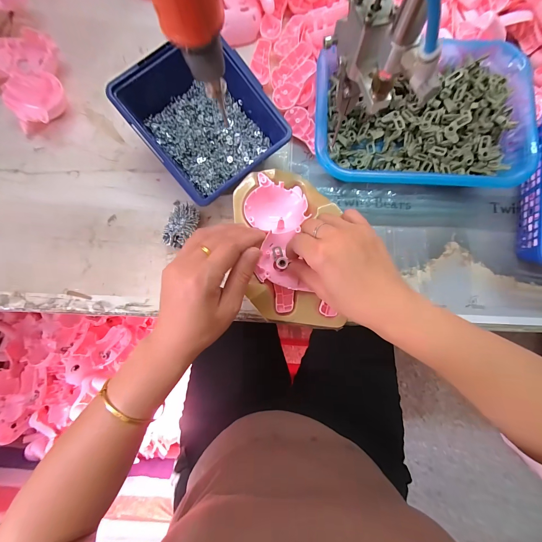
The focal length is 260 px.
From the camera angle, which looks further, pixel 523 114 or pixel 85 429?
pixel 523 114

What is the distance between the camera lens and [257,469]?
284 millimetres

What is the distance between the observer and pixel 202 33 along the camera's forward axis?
0.427ft

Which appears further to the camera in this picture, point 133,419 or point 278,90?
point 278,90

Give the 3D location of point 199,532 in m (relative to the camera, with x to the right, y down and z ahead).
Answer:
(-0.053, 0.193, 0.192)

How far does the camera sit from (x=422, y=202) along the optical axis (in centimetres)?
35.5

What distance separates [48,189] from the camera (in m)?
0.34

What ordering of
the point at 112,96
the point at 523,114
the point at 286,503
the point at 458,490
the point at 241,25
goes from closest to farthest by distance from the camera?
1. the point at 286,503
2. the point at 112,96
3. the point at 523,114
4. the point at 241,25
5. the point at 458,490

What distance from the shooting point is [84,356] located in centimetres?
69.5

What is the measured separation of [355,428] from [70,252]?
54.8cm

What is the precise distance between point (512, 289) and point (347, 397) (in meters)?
0.32

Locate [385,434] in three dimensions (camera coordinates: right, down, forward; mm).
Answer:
(204, 290, 461)

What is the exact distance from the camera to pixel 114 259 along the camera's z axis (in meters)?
0.34

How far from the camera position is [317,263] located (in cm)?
22.7

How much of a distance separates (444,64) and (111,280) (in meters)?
0.50

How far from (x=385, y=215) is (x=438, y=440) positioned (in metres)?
1.06

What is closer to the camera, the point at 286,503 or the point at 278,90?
the point at 286,503

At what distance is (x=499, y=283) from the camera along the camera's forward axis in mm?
338

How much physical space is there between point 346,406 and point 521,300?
33.2 cm

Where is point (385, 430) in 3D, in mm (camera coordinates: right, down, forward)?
(204, 284, 464)

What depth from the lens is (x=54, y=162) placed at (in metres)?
0.34

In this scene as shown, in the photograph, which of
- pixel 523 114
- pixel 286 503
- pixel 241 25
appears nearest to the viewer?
pixel 286 503

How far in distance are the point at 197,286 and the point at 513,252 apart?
403mm
